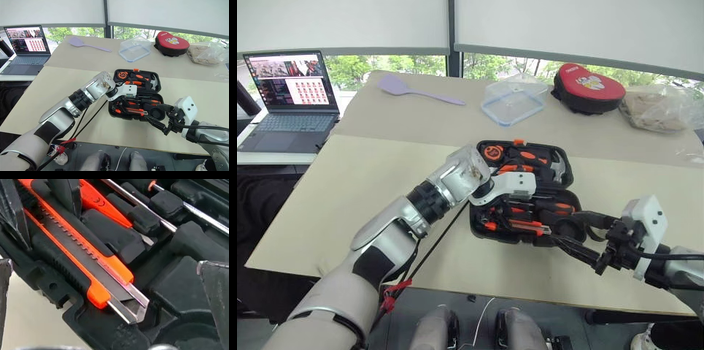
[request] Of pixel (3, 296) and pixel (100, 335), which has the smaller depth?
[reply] pixel (3, 296)
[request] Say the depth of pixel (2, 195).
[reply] about 17.0 centimeters
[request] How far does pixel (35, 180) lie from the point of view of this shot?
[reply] about 21.6 centimeters
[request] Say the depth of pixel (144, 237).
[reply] about 20.5 centimeters
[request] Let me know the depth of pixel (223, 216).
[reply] about 21.7 centimeters
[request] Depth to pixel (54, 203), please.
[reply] about 20.6 centimeters
